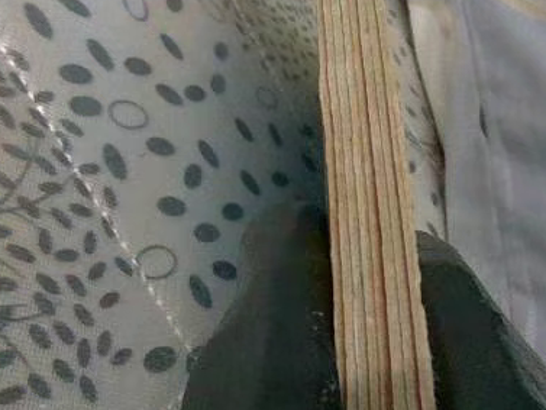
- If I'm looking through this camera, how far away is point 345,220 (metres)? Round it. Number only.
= 0.07
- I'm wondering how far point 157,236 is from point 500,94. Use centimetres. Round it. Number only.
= 20
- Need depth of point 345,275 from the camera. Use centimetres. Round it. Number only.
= 7
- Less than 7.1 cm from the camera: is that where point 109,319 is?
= no
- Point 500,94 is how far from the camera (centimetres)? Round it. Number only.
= 26
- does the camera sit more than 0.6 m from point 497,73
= no
